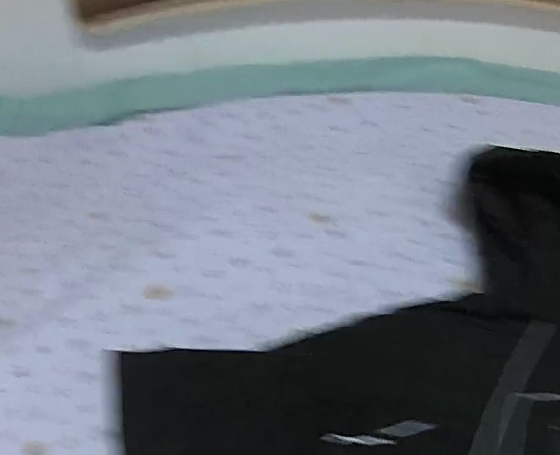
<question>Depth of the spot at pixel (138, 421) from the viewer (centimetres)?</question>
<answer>37 centimetres</answer>
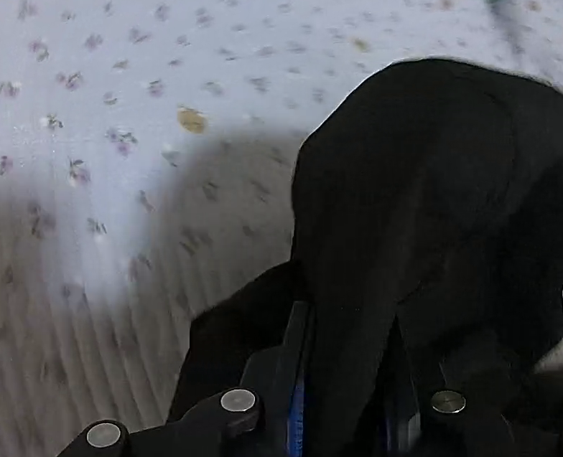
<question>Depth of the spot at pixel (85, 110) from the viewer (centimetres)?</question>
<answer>26 centimetres</answer>
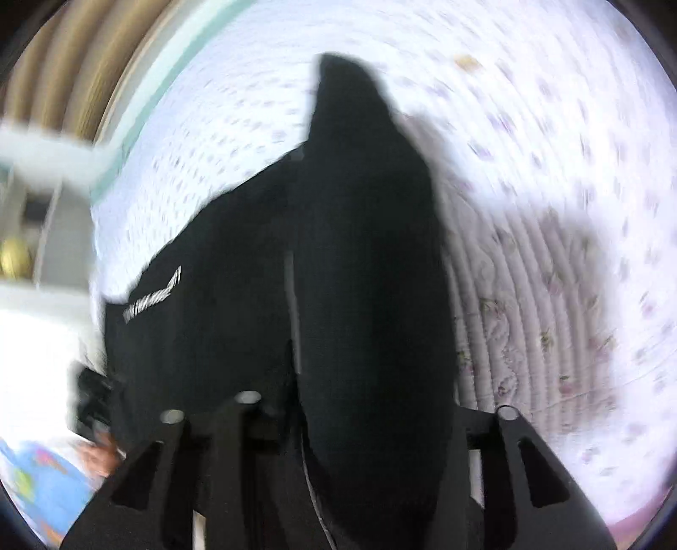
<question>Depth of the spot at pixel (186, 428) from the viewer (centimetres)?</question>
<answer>6 centimetres</answer>
